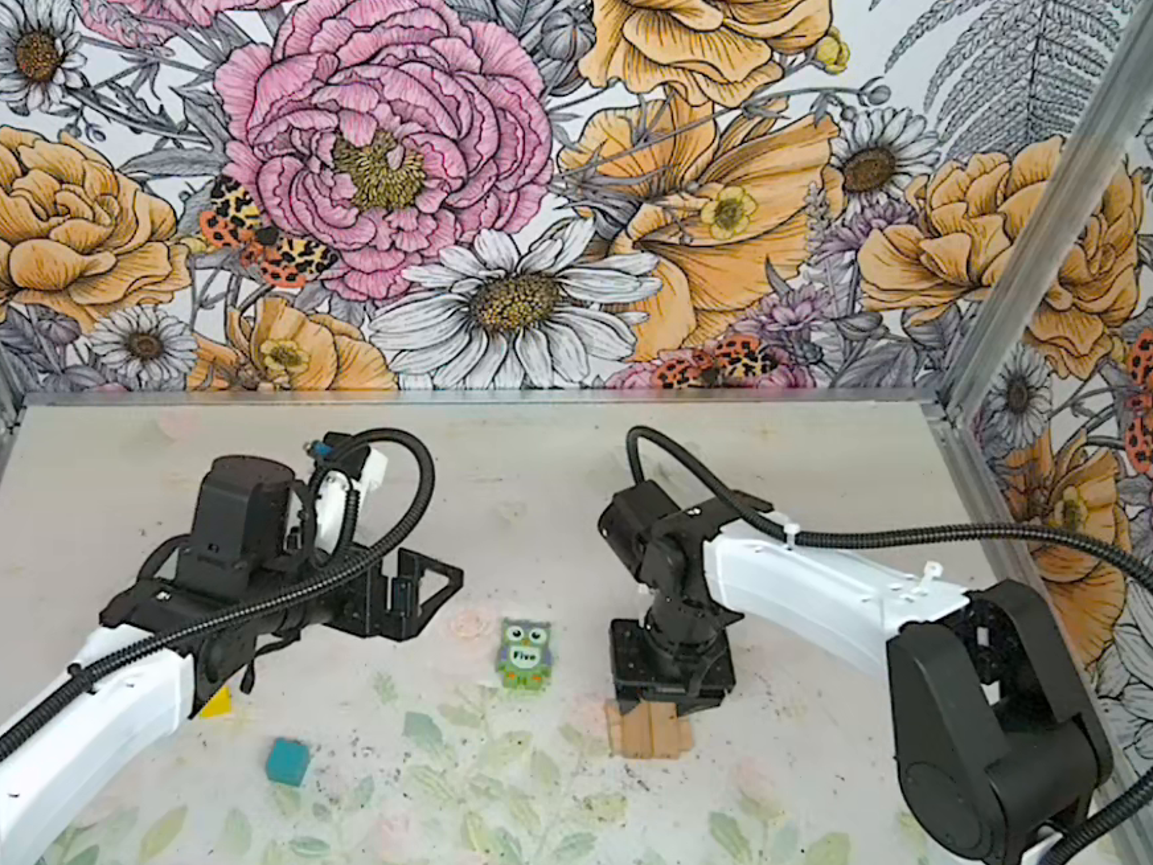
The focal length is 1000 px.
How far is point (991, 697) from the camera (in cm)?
57.0
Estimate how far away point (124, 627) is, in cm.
59.6
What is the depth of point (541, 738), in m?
0.957
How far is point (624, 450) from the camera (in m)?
0.867
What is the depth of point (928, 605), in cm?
56.3
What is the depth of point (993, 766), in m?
0.516
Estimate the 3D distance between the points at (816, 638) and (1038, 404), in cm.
69.4
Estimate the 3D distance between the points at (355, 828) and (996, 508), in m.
0.841
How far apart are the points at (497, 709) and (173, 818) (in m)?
0.315
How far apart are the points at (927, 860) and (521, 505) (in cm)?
60.9
